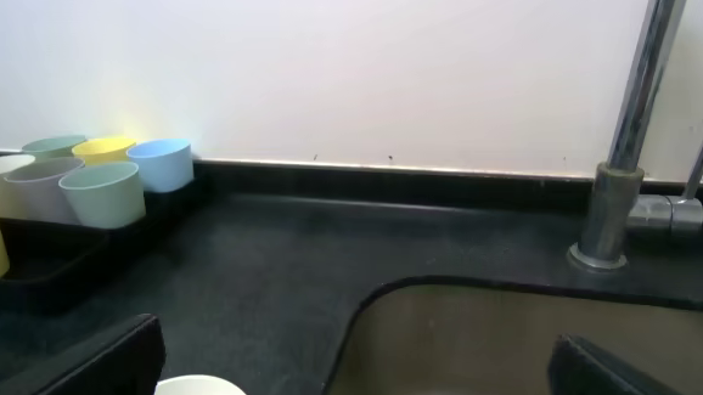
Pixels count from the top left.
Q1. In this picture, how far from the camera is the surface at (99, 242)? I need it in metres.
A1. 0.393 metres

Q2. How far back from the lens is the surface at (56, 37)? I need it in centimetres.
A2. 54.5 centimetres

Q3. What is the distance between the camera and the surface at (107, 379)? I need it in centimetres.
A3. 7.5 centimetres

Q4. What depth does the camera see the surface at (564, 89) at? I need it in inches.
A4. 17.1 inches

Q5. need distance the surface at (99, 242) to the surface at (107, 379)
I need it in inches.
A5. 14.8 inches

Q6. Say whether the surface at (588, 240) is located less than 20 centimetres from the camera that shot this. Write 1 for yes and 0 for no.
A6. 0

